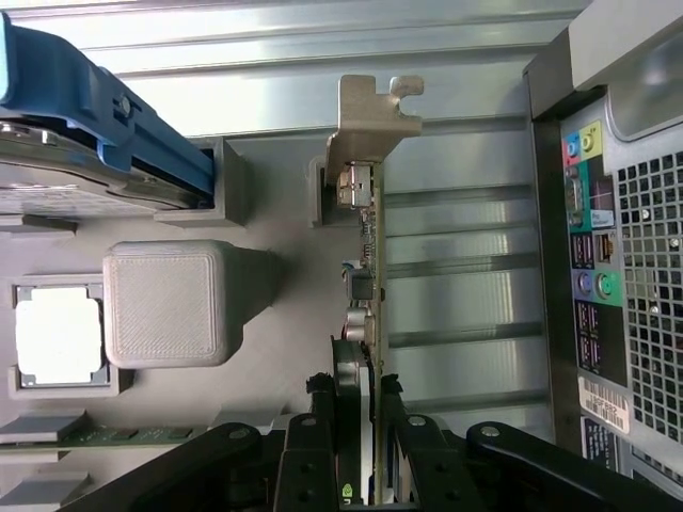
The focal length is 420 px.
Input: Can you tell me which is farther away, the spot at pixel <340, 226> or the grey post seen at <167, 303>? Return JSON.
Output: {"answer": "spot at pixel <340, 226>"}
Input: Which is further into the scene, the spot at pixel <569, 35> or the spot at pixel <286, 132>? Return JSON.
Output: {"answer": "spot at pixel <286, 132>"}
Input: The spot at pixel <414, 175> — depth? Measure in cm. Return JSON.
Output: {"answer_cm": 24.0}
Input: Give me the depth of the spot at pixel <167, 35>. Measure in cm. Return JSON.
Output: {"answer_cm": 23.8}
Input: How far apart are the grey post seen at <167, 303> and the spot at pixel <340, 226> in real space, point to point? Measure in cm. Return JSON.
Output: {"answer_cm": 15.0}
